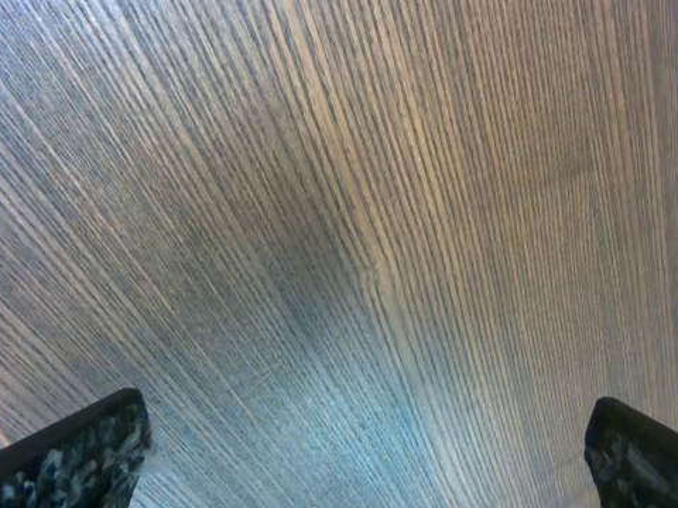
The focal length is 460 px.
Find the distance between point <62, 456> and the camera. 2.9 in
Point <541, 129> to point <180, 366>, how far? 5.9 in
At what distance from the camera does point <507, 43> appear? 5.7 in
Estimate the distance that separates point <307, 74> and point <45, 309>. 4.0 in
